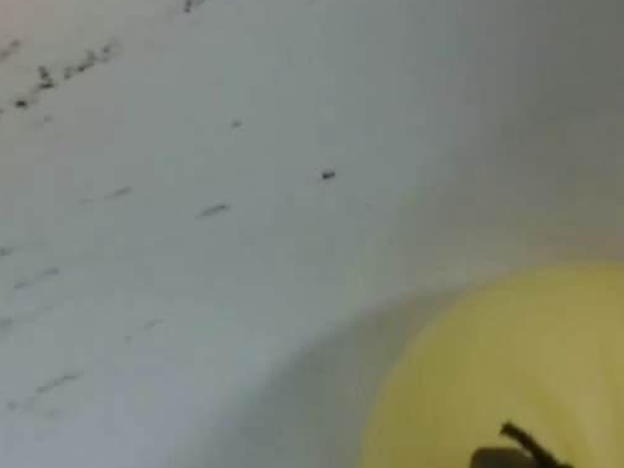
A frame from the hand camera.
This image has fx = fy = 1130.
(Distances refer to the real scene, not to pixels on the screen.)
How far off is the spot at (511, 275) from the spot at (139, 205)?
5.1 cm
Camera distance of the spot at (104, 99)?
15.1 cm
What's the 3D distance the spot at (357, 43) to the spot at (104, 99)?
3.4 cm
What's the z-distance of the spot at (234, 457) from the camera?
15.7 cm
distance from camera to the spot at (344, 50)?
15.0 cm
